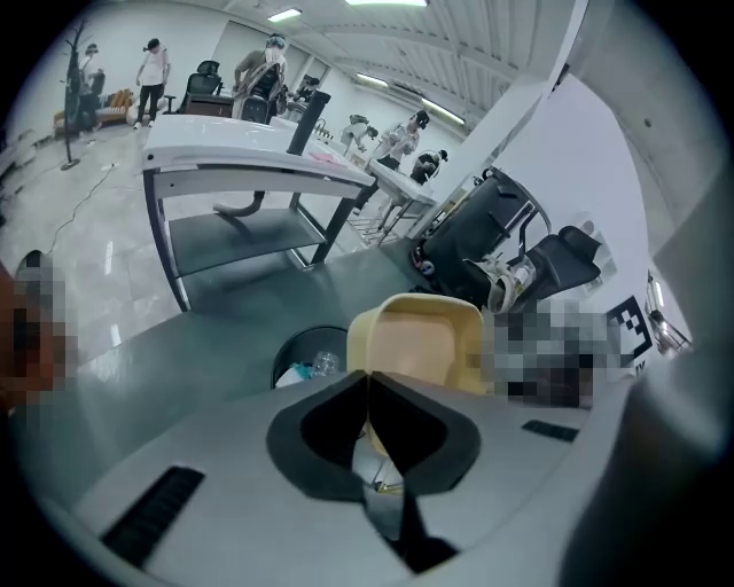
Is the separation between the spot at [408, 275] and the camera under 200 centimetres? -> yes
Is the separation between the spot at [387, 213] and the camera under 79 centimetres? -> no
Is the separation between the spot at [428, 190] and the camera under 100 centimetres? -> no
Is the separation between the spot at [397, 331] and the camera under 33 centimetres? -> yes
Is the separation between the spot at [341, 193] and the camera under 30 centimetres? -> no
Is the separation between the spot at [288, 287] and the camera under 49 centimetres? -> no
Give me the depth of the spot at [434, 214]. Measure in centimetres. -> It's about 167 centimetres away.
